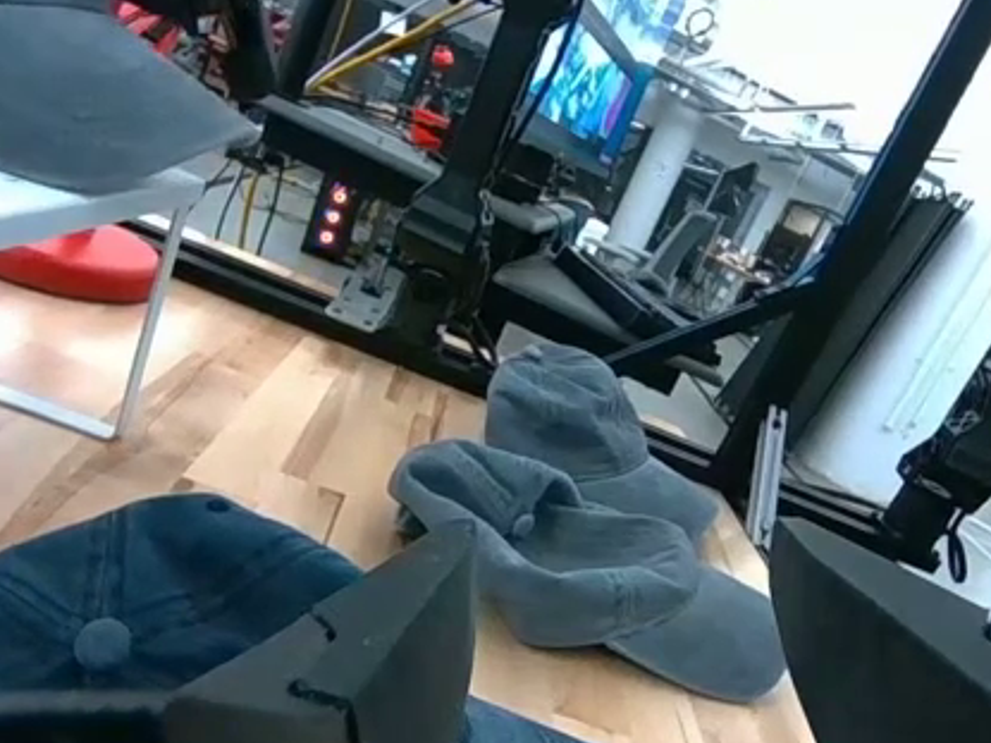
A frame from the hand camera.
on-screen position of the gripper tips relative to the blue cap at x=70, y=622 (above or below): above
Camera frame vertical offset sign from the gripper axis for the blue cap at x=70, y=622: down
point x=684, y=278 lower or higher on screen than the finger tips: higher
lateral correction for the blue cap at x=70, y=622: left
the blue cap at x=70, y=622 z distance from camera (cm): 26
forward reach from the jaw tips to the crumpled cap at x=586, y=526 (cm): 37
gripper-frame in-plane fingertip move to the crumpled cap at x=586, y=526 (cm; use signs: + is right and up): [1, -19]
